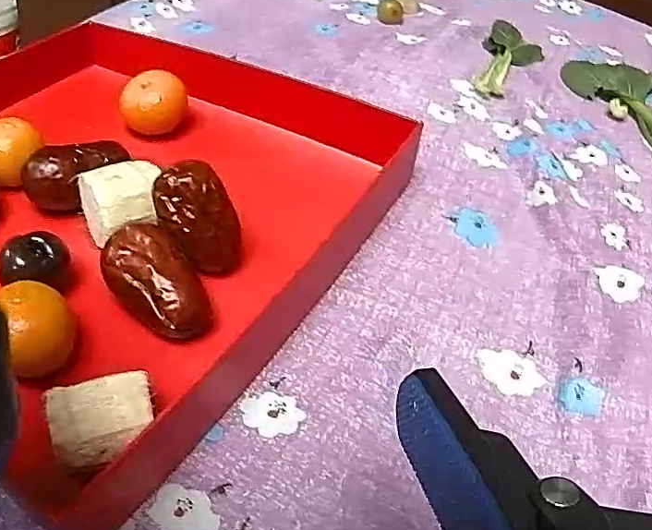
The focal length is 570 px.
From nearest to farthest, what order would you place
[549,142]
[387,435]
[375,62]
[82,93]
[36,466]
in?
[36,466], [387,435], [82,93], [549,142], [375,62]

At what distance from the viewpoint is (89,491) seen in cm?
12.1

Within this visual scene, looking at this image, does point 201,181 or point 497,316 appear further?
point 497,316

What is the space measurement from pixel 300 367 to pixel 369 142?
13.7cm

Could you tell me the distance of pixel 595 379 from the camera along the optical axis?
0.692ft

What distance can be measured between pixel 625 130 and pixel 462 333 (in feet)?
0.881

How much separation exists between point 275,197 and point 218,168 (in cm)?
3.5

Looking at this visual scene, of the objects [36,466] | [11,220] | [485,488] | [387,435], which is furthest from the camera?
[11,220]

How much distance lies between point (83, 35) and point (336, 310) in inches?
10.20

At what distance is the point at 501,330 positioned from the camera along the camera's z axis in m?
0.227

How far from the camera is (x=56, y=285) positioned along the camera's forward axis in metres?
0.198

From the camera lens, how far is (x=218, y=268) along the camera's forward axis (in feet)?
0.721

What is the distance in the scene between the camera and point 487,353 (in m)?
0.216

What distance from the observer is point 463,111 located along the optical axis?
14.23 inches

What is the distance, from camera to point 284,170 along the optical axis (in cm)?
28.5

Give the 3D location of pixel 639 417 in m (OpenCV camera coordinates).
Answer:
(0.130, 0.062, 0.199)

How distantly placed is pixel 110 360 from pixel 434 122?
9.54 inches

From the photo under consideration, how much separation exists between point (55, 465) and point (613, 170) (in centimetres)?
34.4

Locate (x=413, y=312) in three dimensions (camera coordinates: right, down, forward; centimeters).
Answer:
(3.6, 1.9, 22.8)

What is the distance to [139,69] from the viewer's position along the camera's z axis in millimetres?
334

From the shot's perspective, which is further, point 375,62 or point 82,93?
point 375,62

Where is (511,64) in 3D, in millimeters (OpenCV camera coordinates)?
(161, -161, 437)

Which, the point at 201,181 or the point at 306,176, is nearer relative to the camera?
the point at 201,181
